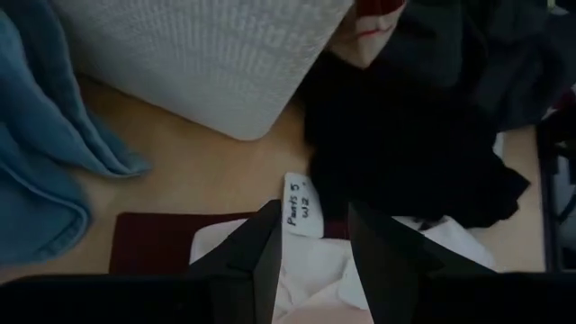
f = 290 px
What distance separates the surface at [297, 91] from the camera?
Around 266 mm.

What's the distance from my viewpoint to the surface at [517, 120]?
Around 274 mm.

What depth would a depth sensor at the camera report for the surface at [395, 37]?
Around 215 mm.

